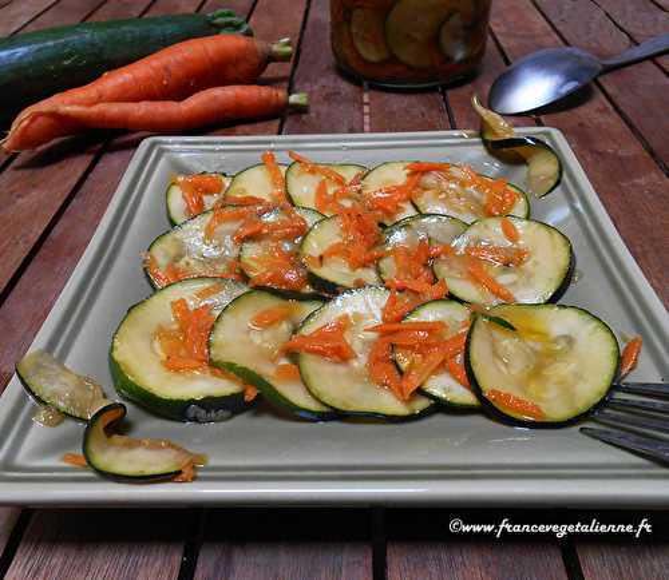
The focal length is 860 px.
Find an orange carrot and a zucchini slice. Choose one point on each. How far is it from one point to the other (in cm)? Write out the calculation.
Orange carrot: at (154, 83), depth ~ 46.6 cm
Zucchini slice: at (541, 362), depth ~ 27.1 cm
Gap across the image ~ 21.1 cm
Depth gap = 46.6 - 27.1 = 19.5 cm
Distance = sqrt(gap across the image**2 + depth gap**2) = sqrt(21.1**2 + 19.5**2) = 28.7 cm
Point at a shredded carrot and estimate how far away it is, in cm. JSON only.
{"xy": [324, 341], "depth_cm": 27.1}
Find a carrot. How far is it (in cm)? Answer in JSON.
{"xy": [162, 111], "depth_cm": 44.6}
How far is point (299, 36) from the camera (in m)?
0.571
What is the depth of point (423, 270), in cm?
30.2
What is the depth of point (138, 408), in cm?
26.7
